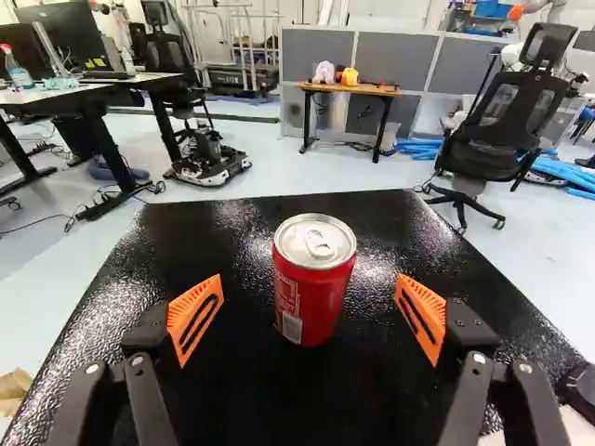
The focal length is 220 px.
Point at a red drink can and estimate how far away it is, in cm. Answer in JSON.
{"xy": [311, 295], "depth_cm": 14.6}
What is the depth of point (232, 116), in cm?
380.5
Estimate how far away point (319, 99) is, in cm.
266.1
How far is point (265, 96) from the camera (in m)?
4.97
